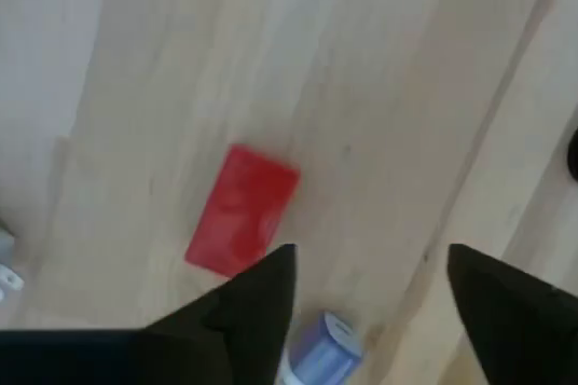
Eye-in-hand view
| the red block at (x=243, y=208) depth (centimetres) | 16 |
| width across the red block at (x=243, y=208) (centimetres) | 3 |
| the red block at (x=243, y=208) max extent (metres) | 0.06 |
